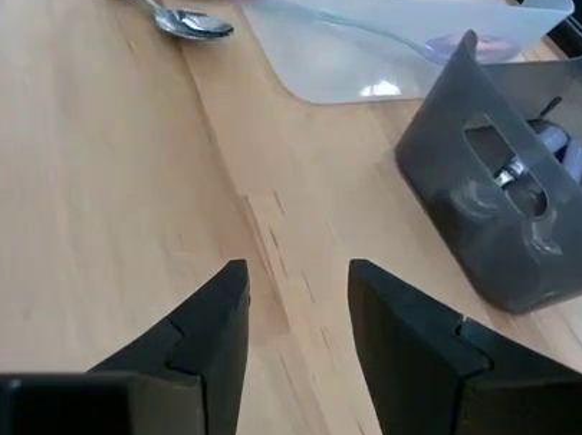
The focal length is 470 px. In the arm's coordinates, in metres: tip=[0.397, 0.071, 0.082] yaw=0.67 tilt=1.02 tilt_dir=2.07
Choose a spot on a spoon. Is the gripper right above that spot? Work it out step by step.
Spoon: pixel (186, 23)
Where the gripper would land: (220, 383)
Error right in the picture: about -0.037 m
Error up in the picture: about 0.203 m
Picture right, in the arm's axes = (cos(yaw), sin(yaw)) = (cos(0.67), sin(0.67)) = (0.784, 0.621)
Picture up, in the arm's axes = (-sin(yaw), cos(yaw)) = (-0.621, 0.784)
Move = error right * picture right + error up * picture up = -0.037 * (0.784, 0.621) + 0.203 * (-0.621, 0.784) = (-0.155, 0.136) m
Goal = tip + move = (0.397, 0.071) + (-0.155, 0.136) = (0.242, 0.207) m
Distance to move = sqrt((-0.155)^2 + 0.136^2) = 0.206 m
Lined up (within 0.02 m)? 0.206 >= 0.02, so no
